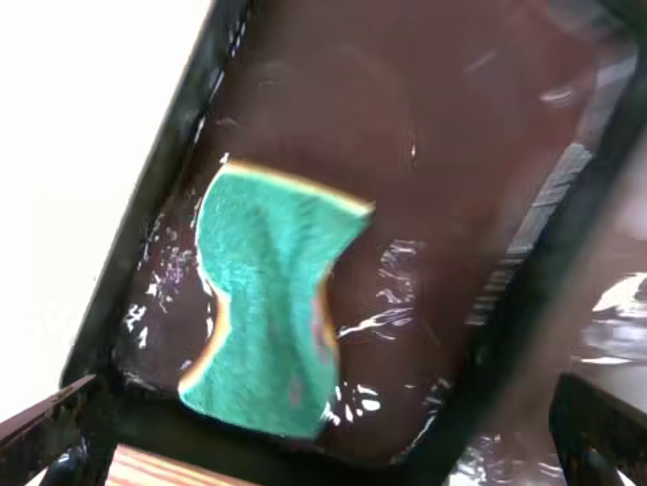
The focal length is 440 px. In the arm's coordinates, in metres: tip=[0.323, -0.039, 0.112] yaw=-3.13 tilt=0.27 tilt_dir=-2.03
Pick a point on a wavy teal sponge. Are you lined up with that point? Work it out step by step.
Wavy teal sponge: at (281, 223)
Spot straight below the gripper: (304, 271)
Offset right in the picture ~ -0.010 m
Offset up in the picture ~ 0.022 m
Picture right, in the arm's axes = (cos(yaw), sin(yaw)) = (cos(-3.13), sin(-3.13)) = (-1.000, -0.012)
Picture up, in the arm's axes = (-sin(yaw), cos(yaw)) = (0.012, -1.000)
Move = offset right * picture right + offset up * picture up = -0.010 * (-1.000, -0.012) + 0.022 * (0.012, -1.000) = (0.010, -0.022) m
Goal = tip + move = (0.323, -0.039) + (0.010, -0.022) = (0.333, -0.061) m
Length of the move = sqrt(0.010**2 + (-0.022)**2) = 0.024 m
Lined up (within 0.02 m)? 0.024 >= 0.02, so no
